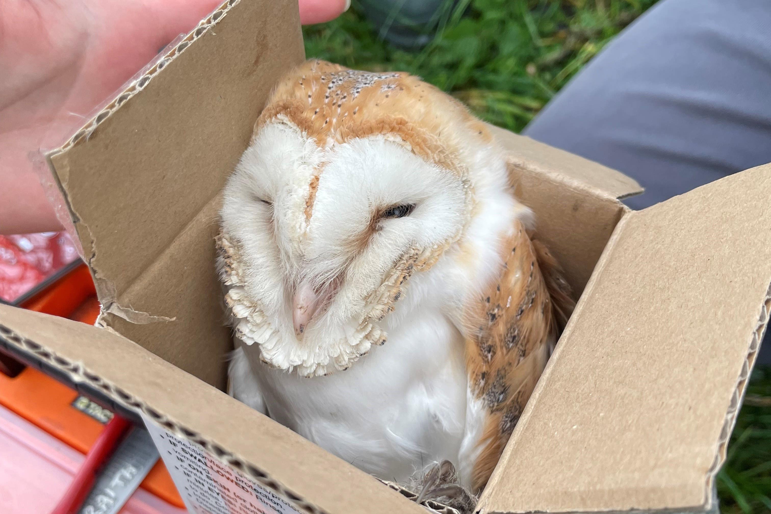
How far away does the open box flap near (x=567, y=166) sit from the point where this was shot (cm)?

Its depth is about 32.6 cm.

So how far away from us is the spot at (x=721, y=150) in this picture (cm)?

Somewhere near 39.5 cm.

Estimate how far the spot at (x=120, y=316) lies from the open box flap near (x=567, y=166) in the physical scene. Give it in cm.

They're about 19.4 cm apart.

